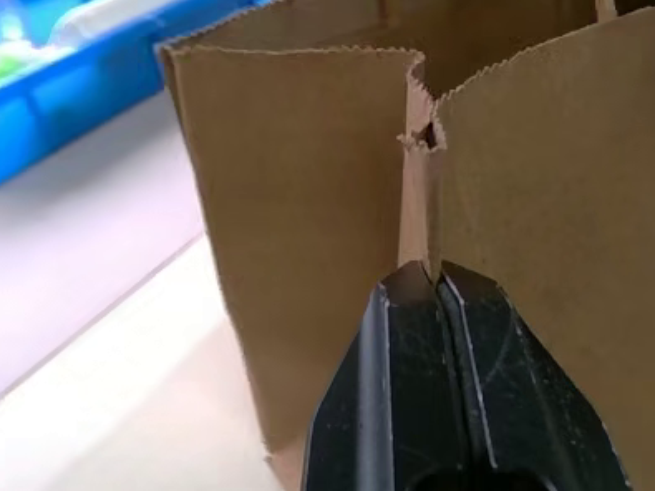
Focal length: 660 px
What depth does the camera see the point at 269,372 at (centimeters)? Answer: ~18.1 centimeters
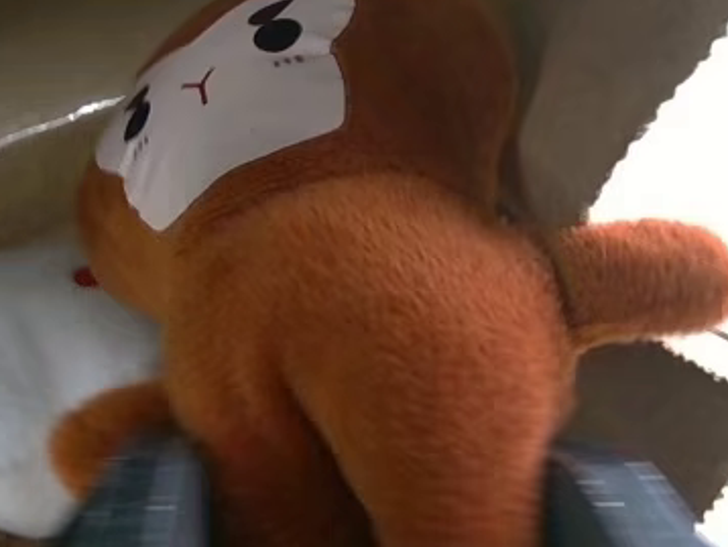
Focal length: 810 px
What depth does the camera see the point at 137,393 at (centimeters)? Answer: ~9.5 centimeters
